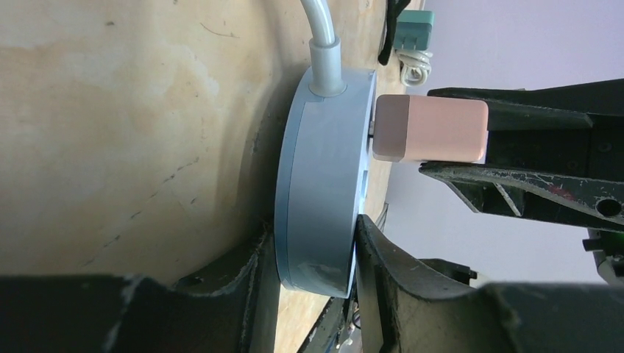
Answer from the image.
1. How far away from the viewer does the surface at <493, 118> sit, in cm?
16.3
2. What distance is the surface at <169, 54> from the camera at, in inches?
3.0
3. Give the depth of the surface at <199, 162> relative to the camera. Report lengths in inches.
3.7
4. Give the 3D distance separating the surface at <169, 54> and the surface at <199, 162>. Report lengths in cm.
3.1
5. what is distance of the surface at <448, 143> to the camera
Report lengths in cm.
12.9
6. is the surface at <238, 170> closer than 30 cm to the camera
yep
